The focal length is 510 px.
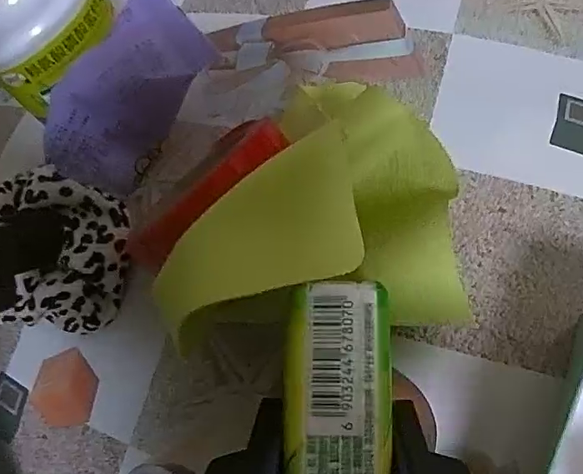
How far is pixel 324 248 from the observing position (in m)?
0.11

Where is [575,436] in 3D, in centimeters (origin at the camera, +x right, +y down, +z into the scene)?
(8.1, 5.6, 12.2)

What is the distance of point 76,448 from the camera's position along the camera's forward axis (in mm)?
160

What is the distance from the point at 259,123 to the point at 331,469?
9.7cm

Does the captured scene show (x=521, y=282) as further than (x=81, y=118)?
No

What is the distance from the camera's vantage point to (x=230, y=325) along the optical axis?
165mm

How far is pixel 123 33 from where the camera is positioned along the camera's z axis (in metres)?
0.17

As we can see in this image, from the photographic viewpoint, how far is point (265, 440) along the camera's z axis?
0.10 m

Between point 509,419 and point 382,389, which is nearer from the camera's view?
point 382,389

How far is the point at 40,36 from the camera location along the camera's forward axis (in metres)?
0.16

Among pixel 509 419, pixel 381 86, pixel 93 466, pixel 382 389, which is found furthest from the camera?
pixel 381 86

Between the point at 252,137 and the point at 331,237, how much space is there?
0.04 meters

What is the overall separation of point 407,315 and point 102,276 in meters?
0.10

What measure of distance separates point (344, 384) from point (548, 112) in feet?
0.43

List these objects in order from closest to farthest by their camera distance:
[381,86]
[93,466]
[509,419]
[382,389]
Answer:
[382,389] < [509,419] < [93,466] < [381,86]

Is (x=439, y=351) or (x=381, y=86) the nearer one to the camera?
(x=439, y=351)

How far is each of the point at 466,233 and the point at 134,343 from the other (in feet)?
0.39

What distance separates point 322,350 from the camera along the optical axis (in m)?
0.10

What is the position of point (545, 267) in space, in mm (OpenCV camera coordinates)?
(80, 9, 147)

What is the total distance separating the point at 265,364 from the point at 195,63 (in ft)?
0.32

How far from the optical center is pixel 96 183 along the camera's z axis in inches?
7.32

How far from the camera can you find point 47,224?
153 millimetres

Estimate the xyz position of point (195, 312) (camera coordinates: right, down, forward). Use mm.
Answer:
(-22, 17, 113)
